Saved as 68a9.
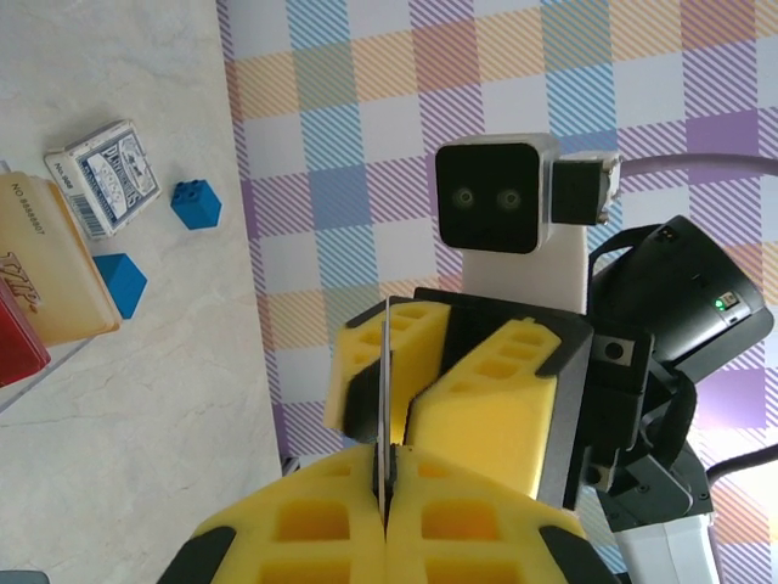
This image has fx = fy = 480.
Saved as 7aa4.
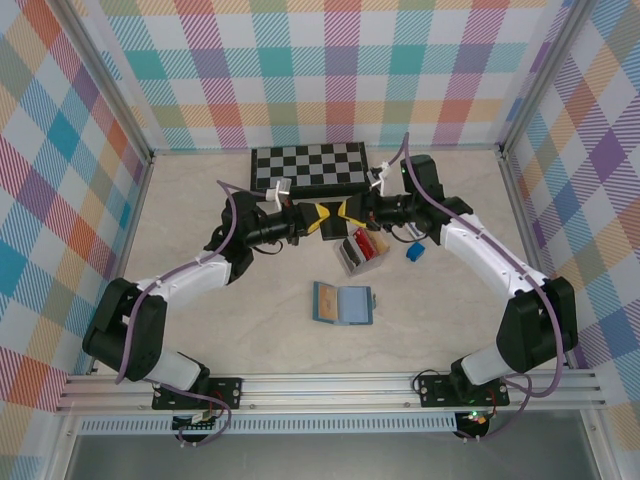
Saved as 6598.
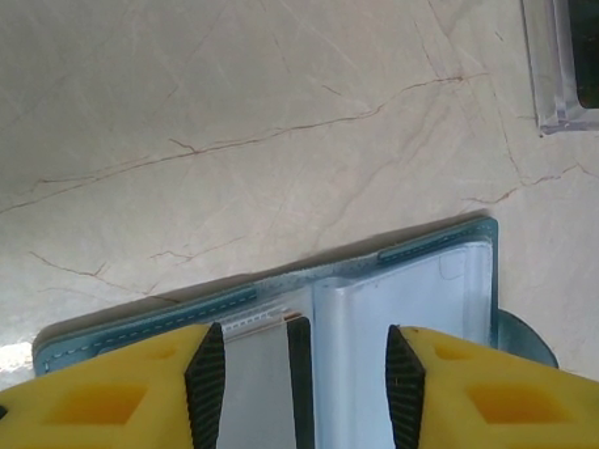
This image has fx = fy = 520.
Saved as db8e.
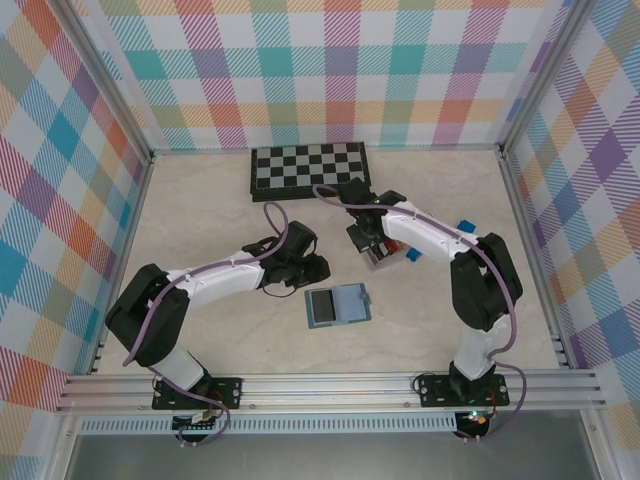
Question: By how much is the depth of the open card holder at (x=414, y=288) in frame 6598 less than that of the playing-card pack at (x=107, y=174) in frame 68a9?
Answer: 18.6 cm

